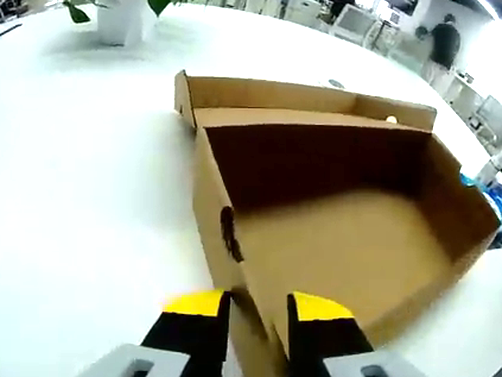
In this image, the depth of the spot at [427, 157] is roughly 26.4 cm.
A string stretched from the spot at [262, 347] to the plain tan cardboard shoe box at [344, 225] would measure 15.9 cm.
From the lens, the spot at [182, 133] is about 27.9 cm away.
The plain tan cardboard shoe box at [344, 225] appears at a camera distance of 22.5 cm.
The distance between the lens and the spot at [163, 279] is 17.2 cm.
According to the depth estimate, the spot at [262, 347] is 9.5 cm from the camera.
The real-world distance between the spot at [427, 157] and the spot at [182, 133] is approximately 31.0 cm.
